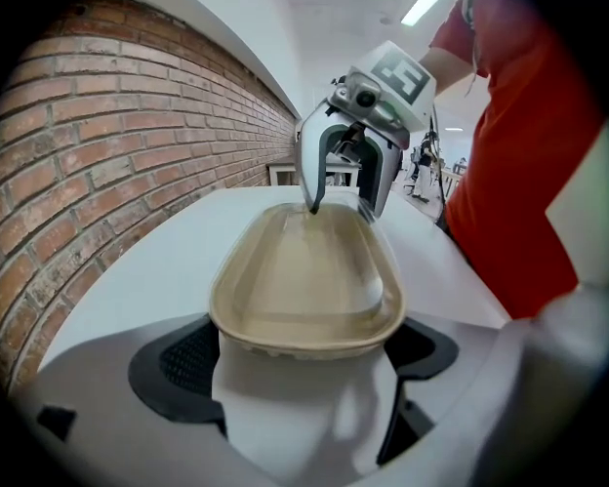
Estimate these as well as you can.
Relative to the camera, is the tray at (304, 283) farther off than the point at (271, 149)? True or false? false
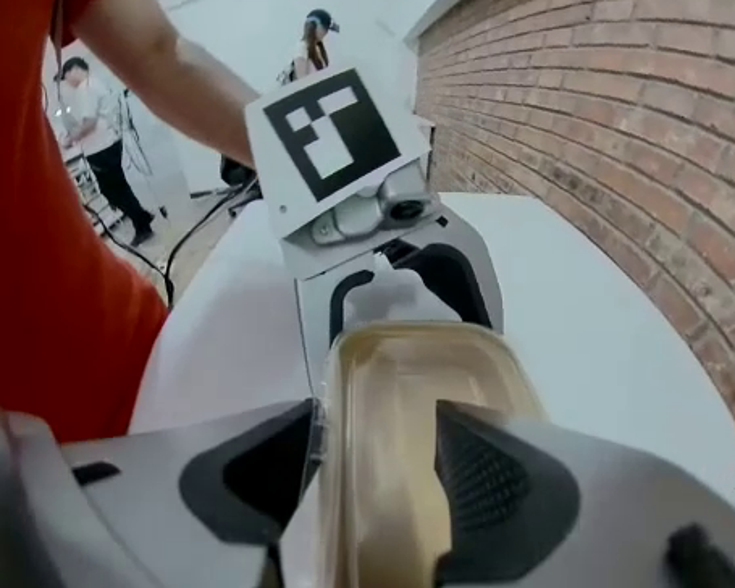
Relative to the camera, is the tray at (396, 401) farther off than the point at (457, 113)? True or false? false
